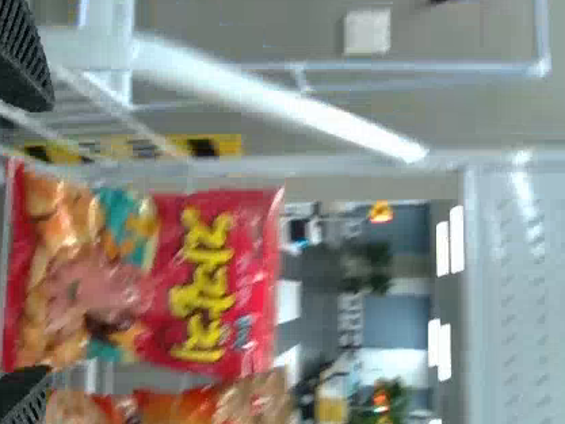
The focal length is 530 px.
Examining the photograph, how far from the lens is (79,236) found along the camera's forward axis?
0.397m

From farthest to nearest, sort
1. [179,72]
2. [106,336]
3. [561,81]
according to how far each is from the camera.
[561,81] → [106,336] → [179,72]

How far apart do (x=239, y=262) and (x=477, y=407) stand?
227 mm

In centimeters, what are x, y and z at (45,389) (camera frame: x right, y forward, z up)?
(-7.0, 15.2, -5.3)

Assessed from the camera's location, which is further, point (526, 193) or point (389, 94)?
point (389, 94)

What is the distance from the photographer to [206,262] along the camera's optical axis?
0.422 meters

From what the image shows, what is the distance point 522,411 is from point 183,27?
1.516m

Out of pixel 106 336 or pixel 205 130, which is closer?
pixel 106 336

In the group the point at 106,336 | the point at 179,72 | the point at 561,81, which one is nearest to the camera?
the point at 179,72

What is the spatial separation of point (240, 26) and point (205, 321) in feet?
4.498

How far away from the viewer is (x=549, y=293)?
1.427ft

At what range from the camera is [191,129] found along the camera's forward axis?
64.06 inches

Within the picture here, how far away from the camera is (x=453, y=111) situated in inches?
57.89

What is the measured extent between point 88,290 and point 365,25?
1359mm

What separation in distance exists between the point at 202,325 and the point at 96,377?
0.516 ft

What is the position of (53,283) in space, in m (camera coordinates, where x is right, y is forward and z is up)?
(-0.167, 0.379, -0.052)

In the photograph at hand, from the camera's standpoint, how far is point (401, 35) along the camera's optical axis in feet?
5.006

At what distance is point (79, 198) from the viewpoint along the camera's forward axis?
40.8 centimetres

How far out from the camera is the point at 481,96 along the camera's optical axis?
4.800 ft

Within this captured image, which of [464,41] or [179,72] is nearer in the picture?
[179,72]

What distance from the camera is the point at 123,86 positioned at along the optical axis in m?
1.425

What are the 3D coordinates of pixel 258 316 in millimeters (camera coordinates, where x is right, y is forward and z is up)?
(-21, 444, -88)

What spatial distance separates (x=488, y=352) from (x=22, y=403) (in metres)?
0.385
